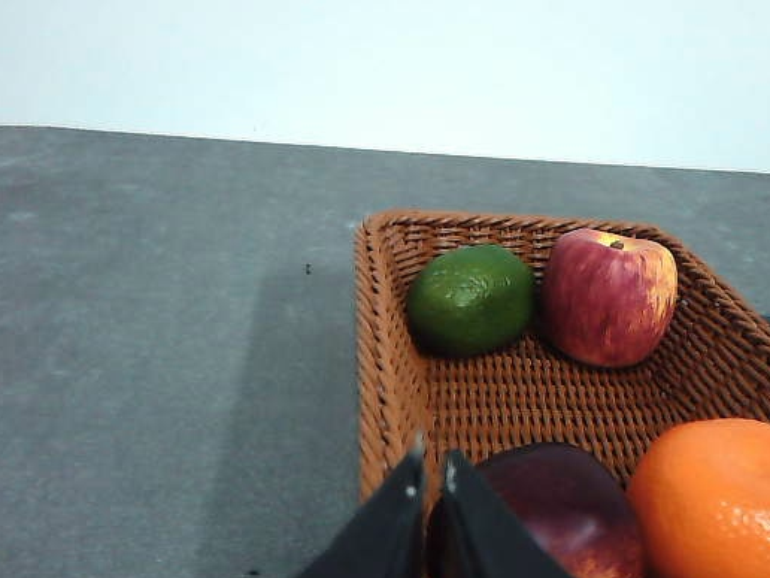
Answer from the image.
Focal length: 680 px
Measured against the green citrus fruit at 472,296, the red apple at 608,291 falls to the right in the image.
The green citrus fruit at 472,296, as compared with the wicker basket at 721,362, is found further to the left in the image.
